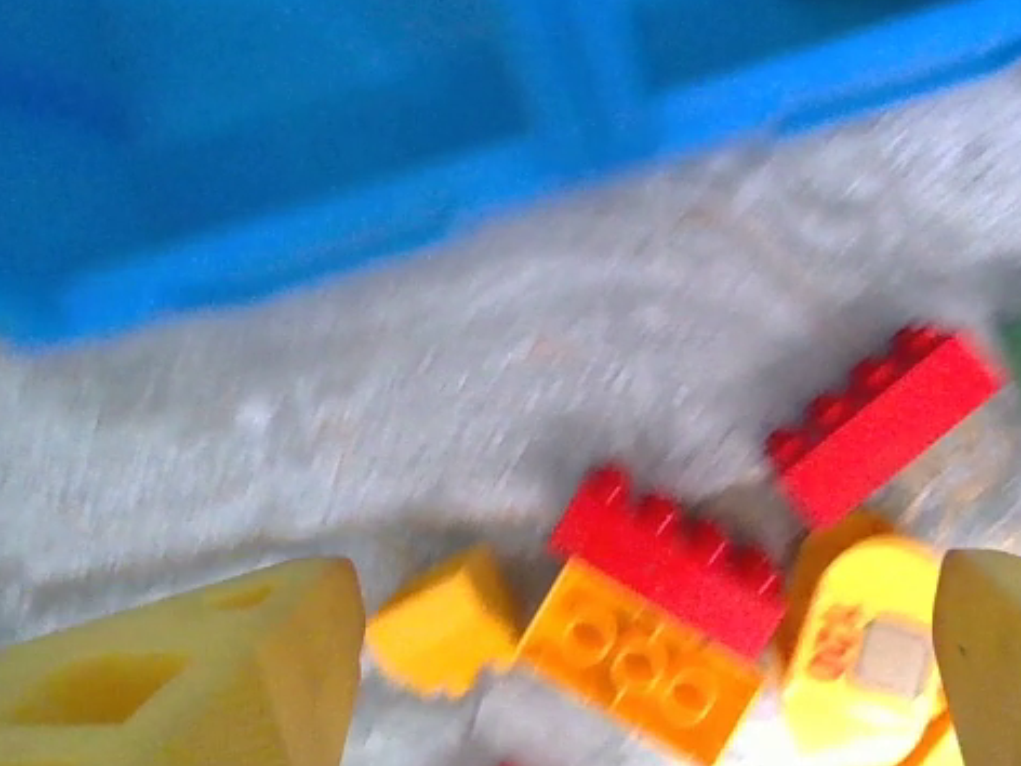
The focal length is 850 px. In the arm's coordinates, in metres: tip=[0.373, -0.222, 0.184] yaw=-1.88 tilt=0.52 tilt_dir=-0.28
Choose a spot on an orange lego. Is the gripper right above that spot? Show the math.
Orange lego: at (632, 663)
Spot straight below the gripper: (653, 441)
Error right in the picture ≈ -0.006 m
Error up in the picture ≈ -0.060 m
Picture right, in the arm's axes = (cos(yaw), sin(yaw)) = (cos(-1.88), sin(-1.88)) = (-0.304, -0.953)
Picture up, in the arm's axes = (-sin(yaw), cos(yaw)) = (0.953, -0.304)
Move = error right × picture right + error up × picture up = -0.006 × (-0.304, -0.953) + (-0.060) × (0.953, -0.304) = (-0.055, 0.024) m
New position = tip + move = (0.373, -0.222) + (-0.055, 0.024) = (0.318, -0.198) m
Distance to move = √((-0.055)² + 0.024²) = 0.060 m
Lined up (within 0.02 m)? 0.060 ≥ 0.02, so no
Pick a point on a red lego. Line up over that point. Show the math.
Red lego: at (675, 555)
Spot straight below the gripper: (653, 441)
Error right in the picture ≈ 0.006 m
Error up in the picture ≈ -0.026 m
Picture right, in the arm's axes = (cos(yaw), sin(yaw)) = (cos(-1.88), sin(-1.88)) = (-0.304, -0.953)
Picture up, in the arm's axes = (-sin(yaw), cos(yaw)) = (0.953, -0.304)
Move = error right × picture right + error up × picture up = 0.006 × (-0.304, -0.953) + (-0.026) × (0.953, -0.304) = (-0.027, 0.002) m
New position = tip + move = (0.373, -0.222) + (-0.027, 0.002) = (0.346, -0.220) m
Distance to move = √((-0.027)² + 0.002²) = 0.027 m
Lined up already (within 0.02 m)? 0.027 ≥ 0.02, so no
